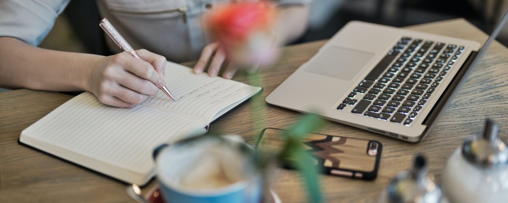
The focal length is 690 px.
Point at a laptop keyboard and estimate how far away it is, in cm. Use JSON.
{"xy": [403, 80], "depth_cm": 87.7}
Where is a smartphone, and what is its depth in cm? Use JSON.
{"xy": [332, 153], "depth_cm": 74.8}
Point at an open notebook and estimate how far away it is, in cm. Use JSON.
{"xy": [135, 124], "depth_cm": 80.6}
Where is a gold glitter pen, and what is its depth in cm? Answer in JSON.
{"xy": [125, 45], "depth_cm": 84.9}
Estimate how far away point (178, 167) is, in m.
0.643
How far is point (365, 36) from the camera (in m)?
1.025
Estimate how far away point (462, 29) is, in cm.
105.5
